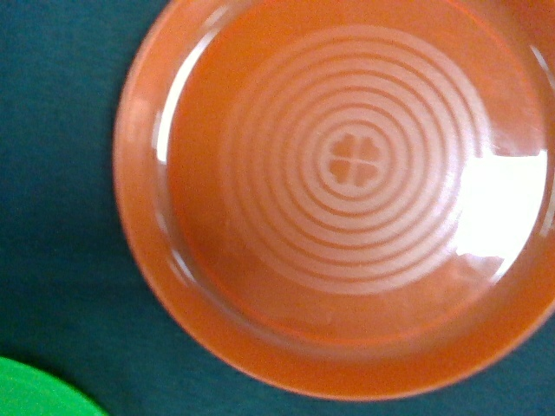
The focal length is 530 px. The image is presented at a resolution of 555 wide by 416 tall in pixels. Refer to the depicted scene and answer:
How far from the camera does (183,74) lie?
0.703 ft

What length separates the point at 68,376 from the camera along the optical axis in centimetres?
22.2

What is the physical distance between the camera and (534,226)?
0.21m

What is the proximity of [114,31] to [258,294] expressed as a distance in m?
0.12

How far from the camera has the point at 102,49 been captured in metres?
0.22

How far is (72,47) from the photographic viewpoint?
222 mm

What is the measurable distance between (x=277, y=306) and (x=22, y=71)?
14.5cm

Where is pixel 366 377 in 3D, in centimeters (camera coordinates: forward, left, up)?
(20.8, -3.4, -6.6)

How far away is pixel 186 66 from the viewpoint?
214mm

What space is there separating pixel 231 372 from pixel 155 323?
0.04 m

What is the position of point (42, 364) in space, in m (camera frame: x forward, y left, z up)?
(0.223, 0.099, -0.065)

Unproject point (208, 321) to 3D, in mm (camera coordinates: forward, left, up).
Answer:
(209, 28, -45)

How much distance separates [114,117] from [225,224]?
0.212ft

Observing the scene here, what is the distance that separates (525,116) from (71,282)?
0.654 ft

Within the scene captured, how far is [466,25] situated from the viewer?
0.710 ft

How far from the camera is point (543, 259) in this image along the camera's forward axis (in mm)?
211

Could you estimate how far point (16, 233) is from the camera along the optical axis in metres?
0.22
